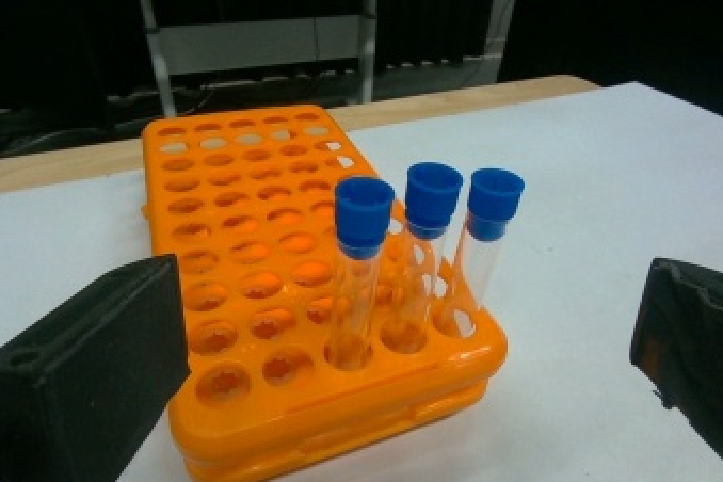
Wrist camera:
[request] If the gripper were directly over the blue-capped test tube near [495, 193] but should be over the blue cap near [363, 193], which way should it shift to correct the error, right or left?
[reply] left
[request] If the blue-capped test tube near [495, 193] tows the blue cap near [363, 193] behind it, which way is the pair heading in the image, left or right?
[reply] right
